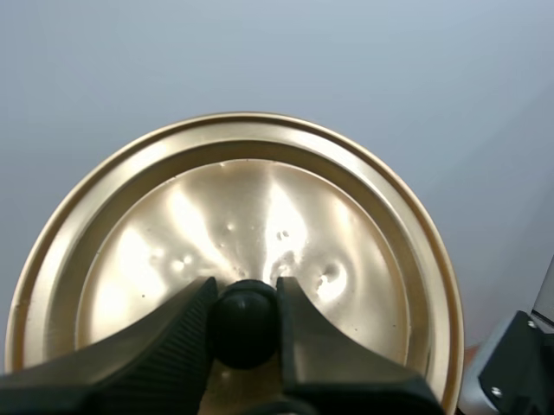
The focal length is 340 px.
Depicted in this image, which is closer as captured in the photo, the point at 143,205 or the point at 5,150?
the point at 143,205

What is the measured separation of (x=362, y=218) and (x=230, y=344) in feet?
0.263

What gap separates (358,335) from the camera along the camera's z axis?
0.475 feet

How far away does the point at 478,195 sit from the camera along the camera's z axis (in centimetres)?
52.0

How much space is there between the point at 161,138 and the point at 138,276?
6.2cm

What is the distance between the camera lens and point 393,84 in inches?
15.36

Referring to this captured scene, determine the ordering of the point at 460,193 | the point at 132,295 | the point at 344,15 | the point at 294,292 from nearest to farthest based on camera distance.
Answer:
the point at 294,292, the point at 132,295, the point at 344,15, the point at 460,193

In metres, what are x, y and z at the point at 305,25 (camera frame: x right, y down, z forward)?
(0.024, -0.188, 0.346)

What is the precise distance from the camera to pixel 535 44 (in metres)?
0.453

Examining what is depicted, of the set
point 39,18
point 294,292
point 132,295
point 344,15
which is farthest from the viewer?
point 344,15

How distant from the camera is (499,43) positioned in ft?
1.400

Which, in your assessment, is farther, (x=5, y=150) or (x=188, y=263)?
(x=5, y=150)

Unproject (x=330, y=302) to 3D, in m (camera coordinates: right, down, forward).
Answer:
(0.020, 0.042, 0.146)

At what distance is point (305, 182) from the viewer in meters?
0.158

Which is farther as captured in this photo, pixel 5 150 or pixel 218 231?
pixel 5 150

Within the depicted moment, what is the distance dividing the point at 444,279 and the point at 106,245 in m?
0.148

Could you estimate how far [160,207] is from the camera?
0.152 meters

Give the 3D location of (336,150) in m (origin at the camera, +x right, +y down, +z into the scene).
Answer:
(0.024, -0.025, 0.153)

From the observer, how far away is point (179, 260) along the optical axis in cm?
14.5

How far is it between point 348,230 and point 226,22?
0.929 feet

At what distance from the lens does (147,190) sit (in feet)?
0.502

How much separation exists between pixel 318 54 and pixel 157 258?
0.293 meters

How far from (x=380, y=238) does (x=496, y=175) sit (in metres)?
0.467
